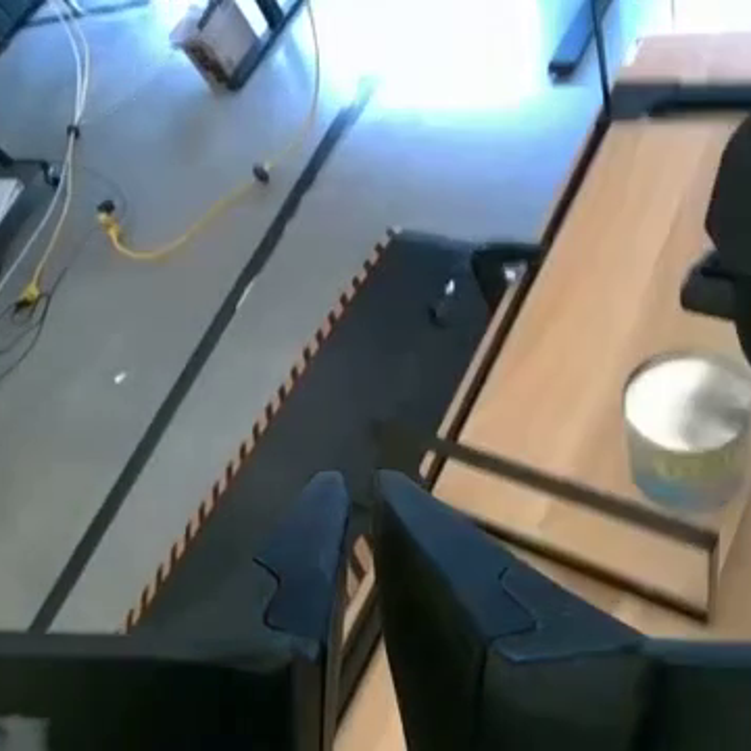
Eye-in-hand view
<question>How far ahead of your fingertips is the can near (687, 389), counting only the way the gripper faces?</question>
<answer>Roughly 0.279 metres.</answer>
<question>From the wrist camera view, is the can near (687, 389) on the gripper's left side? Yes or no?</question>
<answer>no</answer>
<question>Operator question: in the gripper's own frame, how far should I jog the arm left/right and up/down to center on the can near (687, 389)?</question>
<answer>0.225 metres right and 0.085 metres down.</answer>
